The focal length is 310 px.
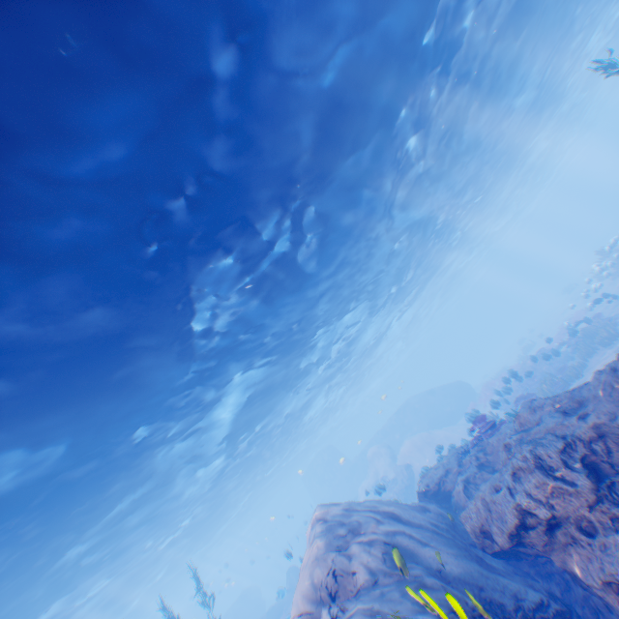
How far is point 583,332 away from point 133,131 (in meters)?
25.9

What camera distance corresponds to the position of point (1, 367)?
23.6 ft

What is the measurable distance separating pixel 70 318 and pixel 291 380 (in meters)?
16.7

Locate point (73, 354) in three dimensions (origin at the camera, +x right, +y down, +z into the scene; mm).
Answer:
(-6381, 1214, 8352)

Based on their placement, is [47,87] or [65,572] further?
[65,572]

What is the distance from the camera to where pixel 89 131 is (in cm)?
566

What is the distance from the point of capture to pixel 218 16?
596 cm

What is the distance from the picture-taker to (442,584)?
217 inches

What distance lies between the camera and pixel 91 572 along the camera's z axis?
734 inches

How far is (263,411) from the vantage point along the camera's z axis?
2273 centimetres

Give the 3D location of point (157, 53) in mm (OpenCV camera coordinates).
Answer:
(-2786, -4678, 5660)

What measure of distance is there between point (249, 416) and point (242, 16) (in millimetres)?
20128

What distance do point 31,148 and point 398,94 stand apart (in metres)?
11.1

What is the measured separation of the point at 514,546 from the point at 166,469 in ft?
54.6

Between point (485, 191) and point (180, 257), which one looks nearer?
point (180, 257)

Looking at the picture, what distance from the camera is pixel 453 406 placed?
36250mm

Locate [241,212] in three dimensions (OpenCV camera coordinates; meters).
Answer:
(-2.07, -2.96, 9.41)

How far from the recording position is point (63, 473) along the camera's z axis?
36.5ft

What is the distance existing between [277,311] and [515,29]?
1692cm

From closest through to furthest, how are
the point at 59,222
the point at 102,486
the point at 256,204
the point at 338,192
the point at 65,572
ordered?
the point at 59,222 < the point at 256,204 < the point at 338,192 < the point at 102,486 < the point at 65,572

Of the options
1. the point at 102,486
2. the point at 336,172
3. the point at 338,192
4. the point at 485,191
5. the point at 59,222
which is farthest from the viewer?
the point at 485,191

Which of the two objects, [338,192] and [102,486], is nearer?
[338,192]

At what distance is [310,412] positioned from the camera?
114 feet
